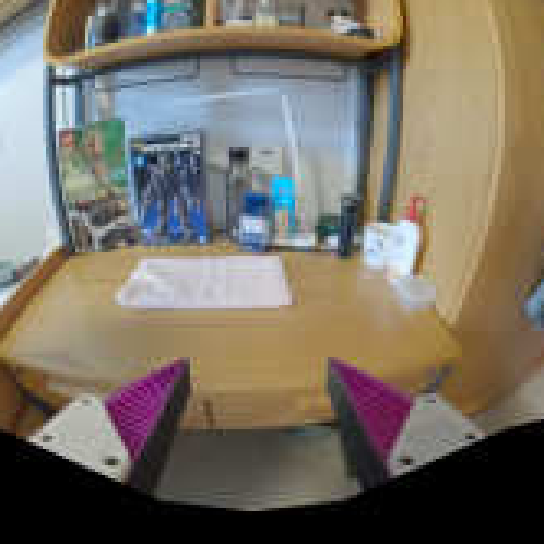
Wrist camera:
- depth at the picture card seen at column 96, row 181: 0.640m
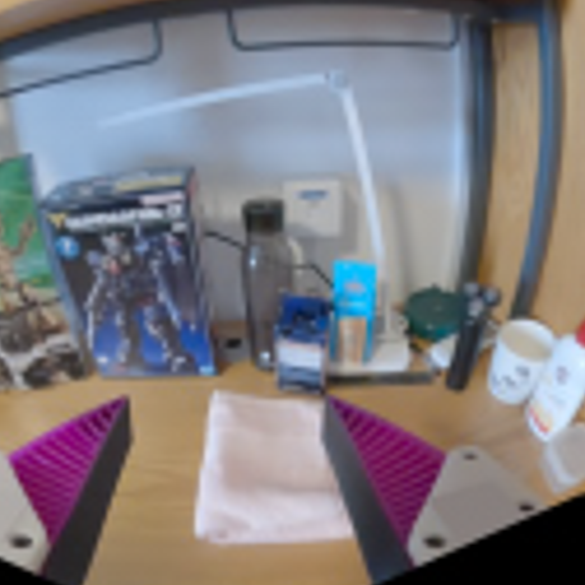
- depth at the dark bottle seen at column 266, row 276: 0.539m
